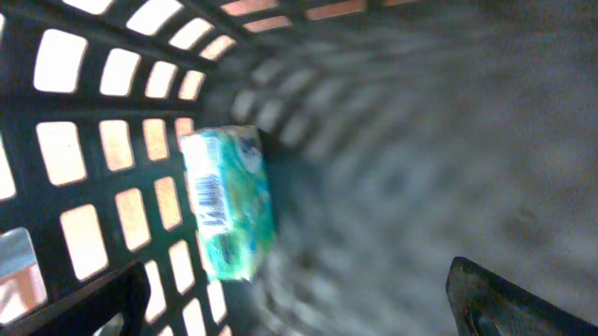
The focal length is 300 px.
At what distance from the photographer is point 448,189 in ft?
0.56

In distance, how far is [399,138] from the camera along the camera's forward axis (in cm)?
17.2

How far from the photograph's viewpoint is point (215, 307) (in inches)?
7.24

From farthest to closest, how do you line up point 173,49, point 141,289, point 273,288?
point 273,288 > point 173,49 > point 141,289

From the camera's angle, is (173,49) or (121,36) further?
(173,49)

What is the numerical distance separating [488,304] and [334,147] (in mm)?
119

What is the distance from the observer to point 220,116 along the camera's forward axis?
185 mm

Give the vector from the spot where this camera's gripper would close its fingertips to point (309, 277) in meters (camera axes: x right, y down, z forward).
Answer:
(0.008, 0.038, 0.104)

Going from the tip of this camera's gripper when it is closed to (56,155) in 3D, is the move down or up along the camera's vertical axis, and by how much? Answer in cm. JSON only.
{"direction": "up", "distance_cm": 3.8}

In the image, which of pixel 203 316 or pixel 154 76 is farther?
pixel 203 316

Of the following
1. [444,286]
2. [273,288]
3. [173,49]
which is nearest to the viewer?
[173,49]

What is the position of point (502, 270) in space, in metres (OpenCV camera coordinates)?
(0.118, 0.059, 0.174)

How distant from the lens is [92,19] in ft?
0.32

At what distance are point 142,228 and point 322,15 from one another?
0.13 m

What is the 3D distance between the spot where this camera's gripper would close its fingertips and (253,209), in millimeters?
65

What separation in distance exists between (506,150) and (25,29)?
0.676 feet

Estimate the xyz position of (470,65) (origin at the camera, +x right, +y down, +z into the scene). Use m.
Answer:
(0.089, -0.054, 0.157)

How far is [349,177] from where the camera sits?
182 millimetres

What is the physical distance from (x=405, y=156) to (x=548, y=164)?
7.3 cm

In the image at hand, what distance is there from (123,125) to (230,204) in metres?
0.06

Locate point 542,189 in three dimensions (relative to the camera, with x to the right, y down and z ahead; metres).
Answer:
(0.131, 0.011, 0.162)

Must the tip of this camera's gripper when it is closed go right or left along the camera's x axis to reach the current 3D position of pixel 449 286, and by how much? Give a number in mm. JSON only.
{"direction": "right", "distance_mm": 48}

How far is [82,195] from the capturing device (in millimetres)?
110

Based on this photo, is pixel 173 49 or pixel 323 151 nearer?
pixel 173 49

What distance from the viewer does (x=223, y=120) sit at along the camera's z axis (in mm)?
187

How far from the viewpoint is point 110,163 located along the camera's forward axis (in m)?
0.12

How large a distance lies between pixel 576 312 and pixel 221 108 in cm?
23.6
